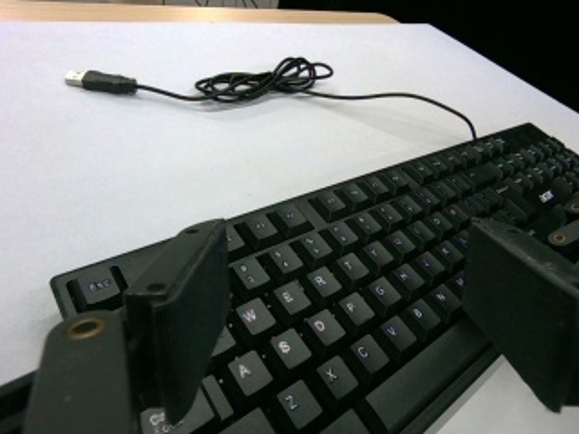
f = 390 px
Depth comparison of the letter keys at [332, 292] and point [203, 89]: the farther is point [203, 89].
In this photo, of point [384, 118] and point [313, 398], the one closer to the camera is point [313, 398].
A straight line from the letter keys at [332, 292] to point [384, 118] would be 229 mm long.
The distance of point [355, 205] from point [313, 398] is about 114 mm.
